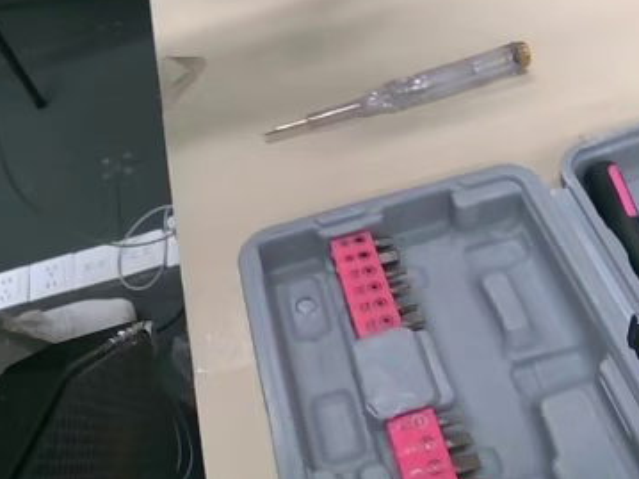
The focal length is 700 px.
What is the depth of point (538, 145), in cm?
30.1
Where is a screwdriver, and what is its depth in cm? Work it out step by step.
Pixel: (506, 61)
Opposite edges: (266, 136), (531, 53)
Apparent size = √((531 - 266)² + (136 - 53)²) = 278 px
Physical size ≈ 13.0 cm
Depth = focal length × physical size / apparent size = 700 × 13.0 / 278 = 32.7 cm
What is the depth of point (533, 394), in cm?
22.5
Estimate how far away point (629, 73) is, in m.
0.318
